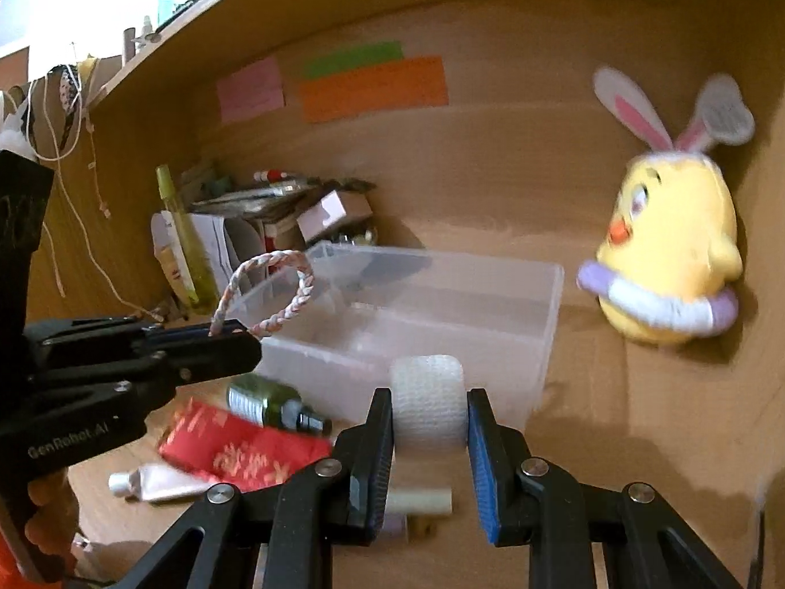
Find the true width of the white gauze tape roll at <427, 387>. Approximately 2.4 centimeters.
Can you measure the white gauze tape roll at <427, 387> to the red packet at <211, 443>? Around 19.3 centimeters.
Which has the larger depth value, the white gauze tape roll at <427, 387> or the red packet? The red packet sits farther back.
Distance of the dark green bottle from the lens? Somewhere near 23.8 centimeters.
